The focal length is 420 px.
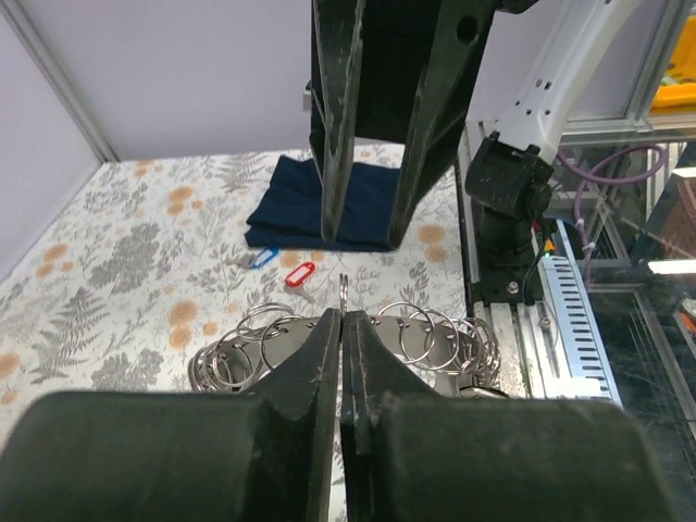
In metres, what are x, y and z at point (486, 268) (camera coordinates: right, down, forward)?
(0.170, 0.002, 0.528)

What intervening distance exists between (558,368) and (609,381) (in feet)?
0.156

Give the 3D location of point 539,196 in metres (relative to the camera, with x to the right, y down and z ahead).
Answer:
(0.207, -0.077, 0.459)

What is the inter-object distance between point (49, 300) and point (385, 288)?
49.1cm

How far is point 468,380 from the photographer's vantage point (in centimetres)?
42.8

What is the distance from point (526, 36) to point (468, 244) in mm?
372

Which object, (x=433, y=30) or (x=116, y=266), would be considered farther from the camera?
(x=116, y=266)

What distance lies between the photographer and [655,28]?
62.5 centimetres

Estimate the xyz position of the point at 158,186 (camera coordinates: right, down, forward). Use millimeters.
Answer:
(-356, -148, 778)

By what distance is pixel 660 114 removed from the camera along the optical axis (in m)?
0.707

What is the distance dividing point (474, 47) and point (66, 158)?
35.30 inches

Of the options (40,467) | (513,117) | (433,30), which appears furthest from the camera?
(513,117)

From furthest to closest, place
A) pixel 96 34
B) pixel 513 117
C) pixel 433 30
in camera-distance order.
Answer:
pixel 96 34
pixel 513 117
pixel 433 30

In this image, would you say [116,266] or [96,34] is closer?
[116,266]

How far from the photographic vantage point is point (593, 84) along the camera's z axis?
697 mm

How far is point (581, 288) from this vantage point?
49.7cm

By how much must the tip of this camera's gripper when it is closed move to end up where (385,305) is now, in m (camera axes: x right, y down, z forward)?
(0.047, 0.029, 0.373)

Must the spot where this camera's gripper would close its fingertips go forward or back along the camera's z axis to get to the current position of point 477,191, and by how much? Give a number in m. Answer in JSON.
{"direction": "forward", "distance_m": 0.330}

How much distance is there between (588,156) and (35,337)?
899 millimetres

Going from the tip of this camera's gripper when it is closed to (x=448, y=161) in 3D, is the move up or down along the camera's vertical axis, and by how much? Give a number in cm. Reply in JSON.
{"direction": "up", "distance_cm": 6.8}

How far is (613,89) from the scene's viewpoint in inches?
27.47

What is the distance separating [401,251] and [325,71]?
1.432 feet

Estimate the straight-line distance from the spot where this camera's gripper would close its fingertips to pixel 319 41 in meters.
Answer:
0.101

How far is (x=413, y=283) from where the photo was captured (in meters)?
0.539

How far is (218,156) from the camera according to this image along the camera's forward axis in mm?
822

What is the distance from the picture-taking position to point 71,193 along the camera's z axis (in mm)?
810
